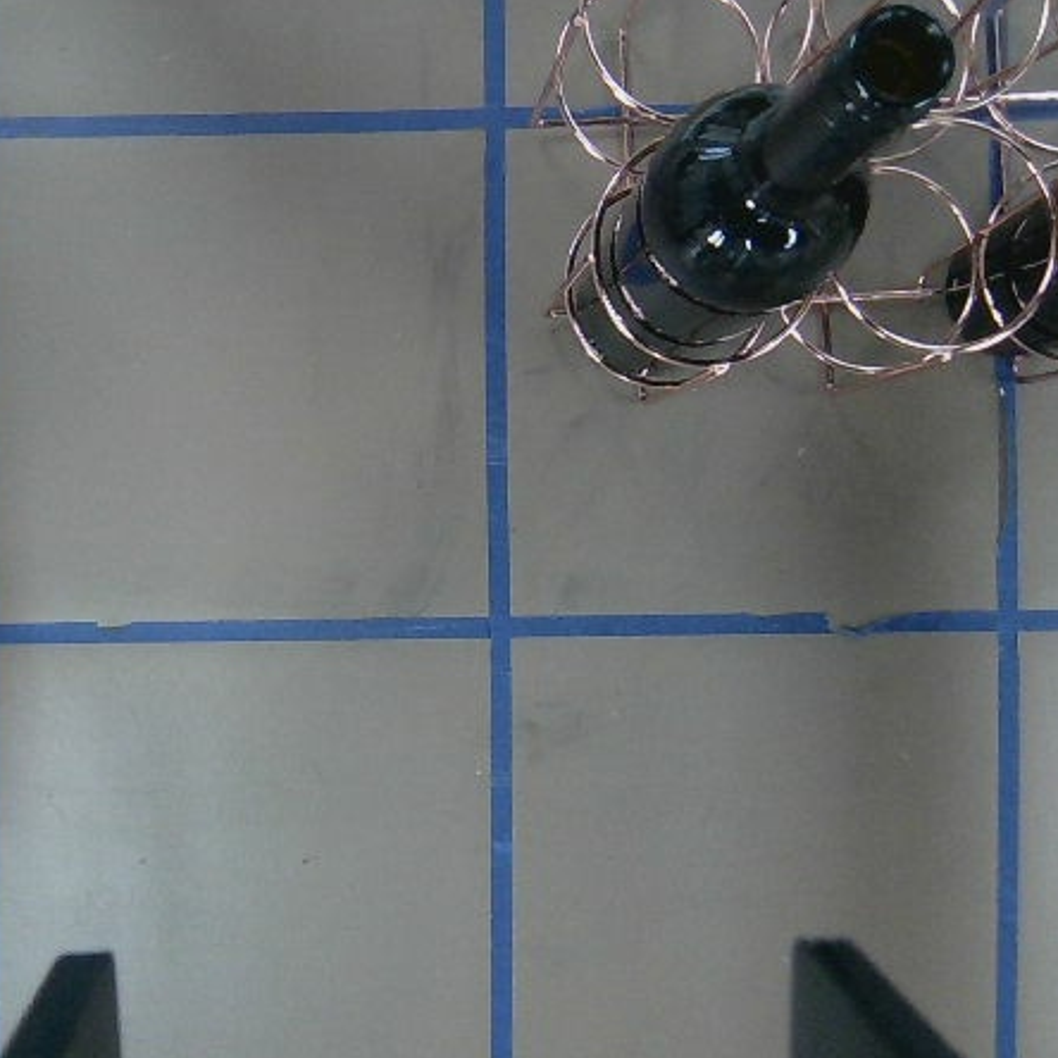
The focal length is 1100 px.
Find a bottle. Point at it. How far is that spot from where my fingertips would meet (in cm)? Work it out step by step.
Where the fingertips would meet: pixel (448, 969), depth ≈ 16.0 cm
Bottle: pixel (749, 210), depth ≈ 33.8 cm
Forward = object depth - fingertip depth = 33.8 - 16.0 = 17.8 cm
Right of the fingertips ≈ 10.4 cm
Down from the fingertips ≈ -16.6 cm
Straight-line distance = √(forward² + right² + down²) = √(17.8² + 10.4² + (-16.6)²) = 26.5 cm
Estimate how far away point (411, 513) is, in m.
0.515
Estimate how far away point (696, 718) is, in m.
0.515
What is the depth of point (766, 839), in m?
0.515
